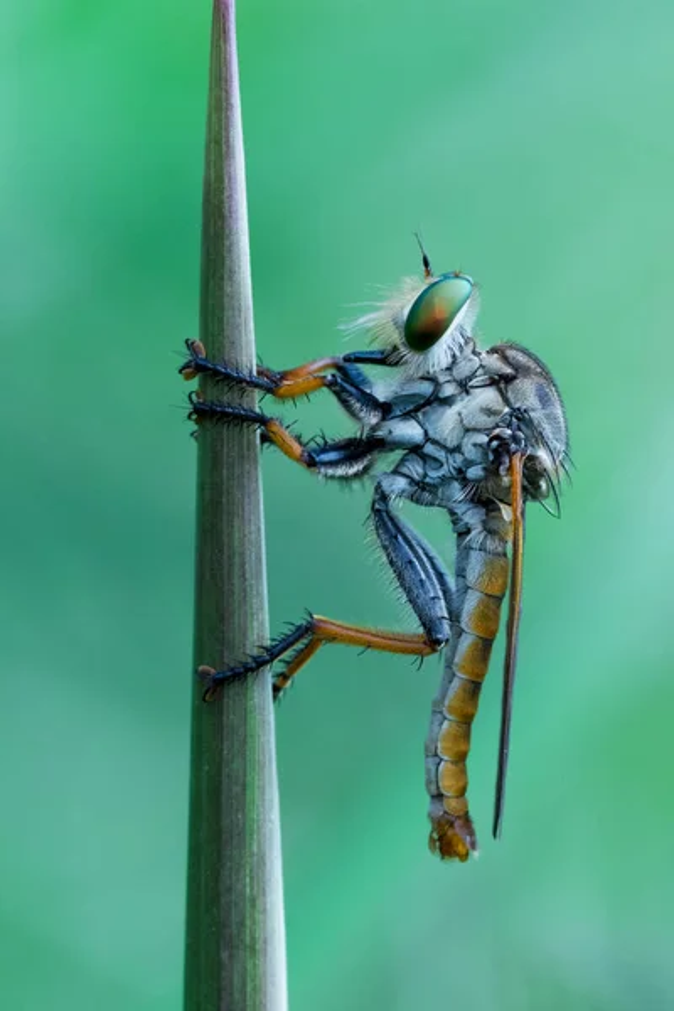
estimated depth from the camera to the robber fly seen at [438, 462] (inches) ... 2.4
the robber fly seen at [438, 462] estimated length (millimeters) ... 20
